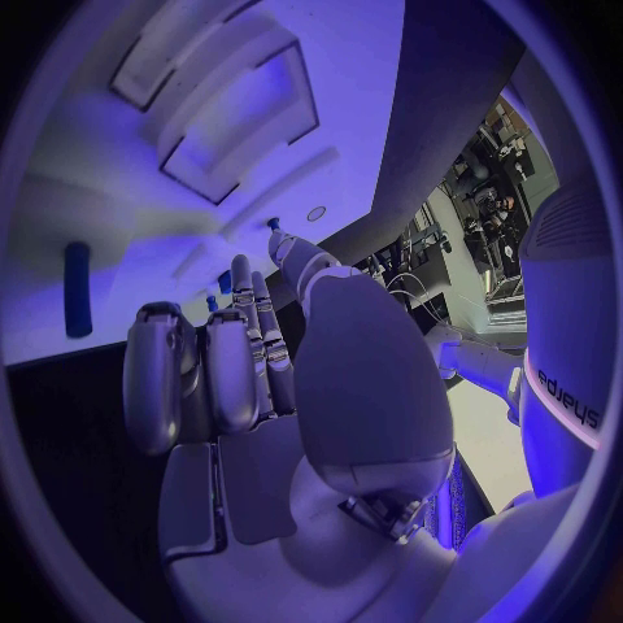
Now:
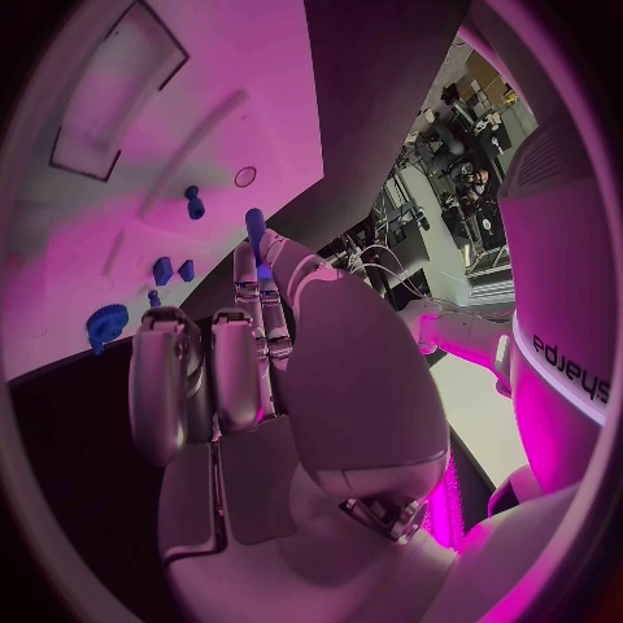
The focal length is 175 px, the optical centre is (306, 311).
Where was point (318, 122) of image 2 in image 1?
[378, 173]
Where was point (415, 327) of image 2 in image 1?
[437, 352]
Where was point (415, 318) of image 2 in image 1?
[437, 345]
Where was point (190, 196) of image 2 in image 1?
[272, 226]
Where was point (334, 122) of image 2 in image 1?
[388, 172]
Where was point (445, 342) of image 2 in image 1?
[463, 369]
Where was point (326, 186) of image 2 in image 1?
[369, 218]
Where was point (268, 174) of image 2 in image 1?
[331, 212]
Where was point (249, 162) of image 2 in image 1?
[322, 203]
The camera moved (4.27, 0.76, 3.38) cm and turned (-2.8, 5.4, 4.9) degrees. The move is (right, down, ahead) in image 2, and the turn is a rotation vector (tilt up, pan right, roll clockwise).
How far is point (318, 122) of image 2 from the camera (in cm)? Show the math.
Same point in image 1: (378, 173)
Lens distortion: too large to triangulate
Depth ≈ 13.2 cm
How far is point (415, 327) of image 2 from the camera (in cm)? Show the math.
Same point in image 1: (437, 352)
Lens distortion: too large to triangulate
Depth ≈ 42.3 cm
